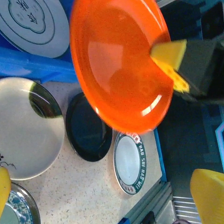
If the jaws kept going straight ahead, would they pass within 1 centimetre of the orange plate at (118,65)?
no
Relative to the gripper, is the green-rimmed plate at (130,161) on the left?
no
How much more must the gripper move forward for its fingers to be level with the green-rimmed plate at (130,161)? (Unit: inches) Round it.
approx. 13 inches
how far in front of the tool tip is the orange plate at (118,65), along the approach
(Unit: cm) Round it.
approx. 12 centimetres
